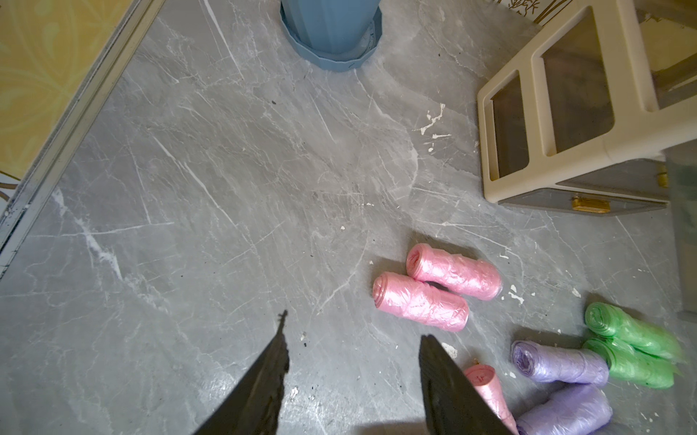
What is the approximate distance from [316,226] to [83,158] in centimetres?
23.7

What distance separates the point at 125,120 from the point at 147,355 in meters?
0.220

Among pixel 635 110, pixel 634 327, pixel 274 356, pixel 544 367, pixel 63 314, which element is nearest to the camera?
pixel 274 356

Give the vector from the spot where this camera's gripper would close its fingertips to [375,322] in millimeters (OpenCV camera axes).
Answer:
(27, 65, 174)

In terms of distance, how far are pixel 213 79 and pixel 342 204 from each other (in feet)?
0.663

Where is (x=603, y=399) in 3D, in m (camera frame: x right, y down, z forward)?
(0.284, 0.198, 0.274)

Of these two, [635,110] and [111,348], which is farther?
[111,348]

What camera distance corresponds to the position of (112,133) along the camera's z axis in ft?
0.818

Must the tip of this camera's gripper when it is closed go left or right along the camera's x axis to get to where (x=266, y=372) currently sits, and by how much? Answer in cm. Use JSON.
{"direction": "left", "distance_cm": 2.5}

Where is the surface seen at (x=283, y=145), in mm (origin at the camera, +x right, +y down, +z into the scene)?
(-78, -72, 285)

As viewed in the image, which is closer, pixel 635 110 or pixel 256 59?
pixel 635 110

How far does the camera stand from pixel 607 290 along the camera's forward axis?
1.122 ft

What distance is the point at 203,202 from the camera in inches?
10.06

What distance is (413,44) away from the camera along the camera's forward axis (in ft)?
1.164

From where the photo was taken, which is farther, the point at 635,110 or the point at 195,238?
the point at 195,238

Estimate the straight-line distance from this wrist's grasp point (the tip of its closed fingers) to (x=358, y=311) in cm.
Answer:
18.0

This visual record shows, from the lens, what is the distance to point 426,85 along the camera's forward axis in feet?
1.137

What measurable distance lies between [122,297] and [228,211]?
11.6 centimetres

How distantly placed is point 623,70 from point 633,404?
395 mm

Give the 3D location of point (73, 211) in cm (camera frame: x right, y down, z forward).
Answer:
(-26.2, 0.0, 23.0)

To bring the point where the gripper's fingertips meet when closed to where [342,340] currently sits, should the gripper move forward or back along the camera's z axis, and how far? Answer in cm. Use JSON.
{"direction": "forward", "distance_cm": 16.3}

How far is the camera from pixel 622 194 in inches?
10.12

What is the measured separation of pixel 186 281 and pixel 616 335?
500mm

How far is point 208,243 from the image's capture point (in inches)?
9.81

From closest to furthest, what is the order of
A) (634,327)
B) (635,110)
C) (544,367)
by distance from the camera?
(635,110)
(544,367)
(634,327)

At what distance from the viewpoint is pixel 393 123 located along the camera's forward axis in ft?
1.058

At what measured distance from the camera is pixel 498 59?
38.7 centimetres
